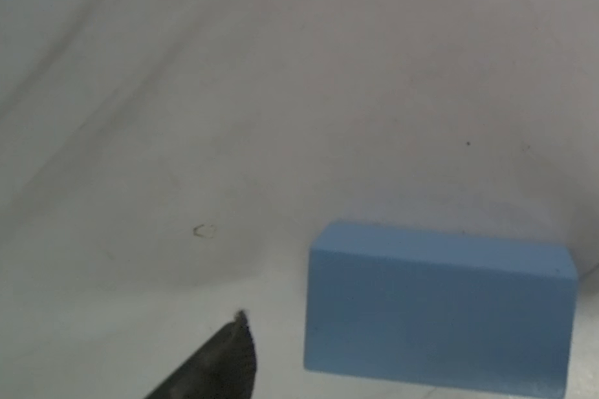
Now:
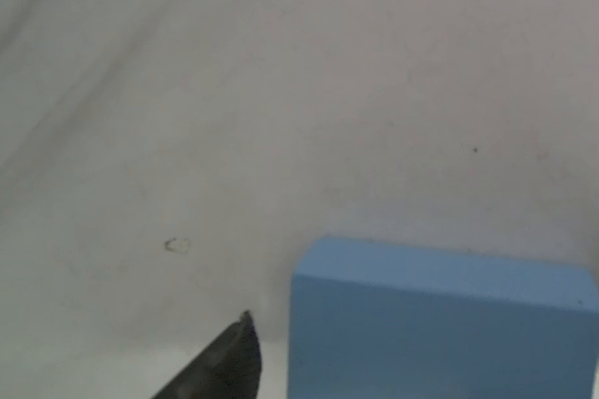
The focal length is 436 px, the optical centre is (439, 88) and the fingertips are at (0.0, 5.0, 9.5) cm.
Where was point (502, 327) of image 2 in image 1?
[491, 293]
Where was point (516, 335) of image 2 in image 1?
[502, 300]
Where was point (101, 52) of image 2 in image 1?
[142, 60]
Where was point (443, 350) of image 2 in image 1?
[440, 314]
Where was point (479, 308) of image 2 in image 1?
[471, 277]
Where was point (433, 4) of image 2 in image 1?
[432, 18]
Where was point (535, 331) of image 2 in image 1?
[518, 295]
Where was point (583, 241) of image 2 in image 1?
[561, 222]
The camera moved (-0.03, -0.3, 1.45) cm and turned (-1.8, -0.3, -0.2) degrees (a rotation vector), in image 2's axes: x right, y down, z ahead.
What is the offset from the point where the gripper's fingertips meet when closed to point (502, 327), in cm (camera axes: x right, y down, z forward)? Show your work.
Match in image 1: (491, 293)
Lens distortion: small
Corrected for the turn = (491, 293) rotated by (1.8, 0.3, 0.2) degrees = (492, 277)
Disparity in y = 277 - 327 = -50 px
Pixels from centre = 277 - 88 = 189 px
Depth = (focal length · move down - pixels from centre · move ahead) / disparity = (436 · (-0.3) - 189 · 1.45) / (-50) = (-130.8 - 274.05) / (-50) = -404.85 / (-50) = 8.1 cm
Right of the camera ≈ 1.2 cm
Down from the camera ≈ 4.2 cm
Offset = (right, down, depth) - fingertips = (1.2, 4.2, 8.1) - (0.0, 5.0, 9.5) = (1.2, -0.8, -1.4) cm
Between the fingers? maybe
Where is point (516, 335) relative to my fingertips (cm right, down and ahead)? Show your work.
Match in image 1: (502, 300)
Lens distortion: small
Corrected for the turn = (502, 300) rotated by (1.8, 0.3, 0.2) degrees = (503, 284)
Disparity in y = 284 - 335 = -51 px
Pixels from centre = 284 - 88 = 196 px
Depth = (focal length · move down - pixels from centre · move ahead) / disparity = (436 · (-0.3) - 196 · 1.45) / (-51) = (-130.8 - 284.2) / (-51) = -415 / (-51) = 8.1 cm
Right of the camera ≈ 1.4 cm
Down from the camera ≈ 4.3 cm
Offset = (right, down, depth) - fingertips = (1.4, 4.3, 8.1) - (0.0, 5.0, 9.5) = (1.4, -0.7, -1.4) cm
Between the fingers? maybe
